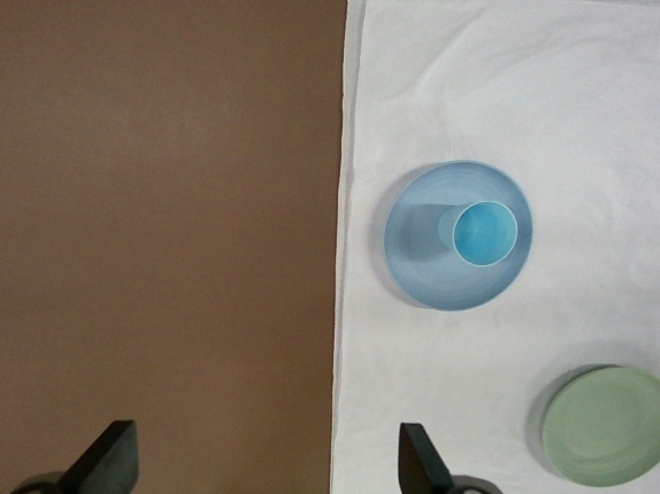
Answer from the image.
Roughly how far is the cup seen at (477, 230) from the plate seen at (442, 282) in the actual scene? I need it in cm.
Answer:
Estimated: 8.5cm.
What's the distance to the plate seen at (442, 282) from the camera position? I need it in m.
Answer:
About 0.603m.
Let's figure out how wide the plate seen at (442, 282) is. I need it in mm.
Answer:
195mm or so.
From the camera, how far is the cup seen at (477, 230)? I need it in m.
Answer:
Maybe 0.559m.
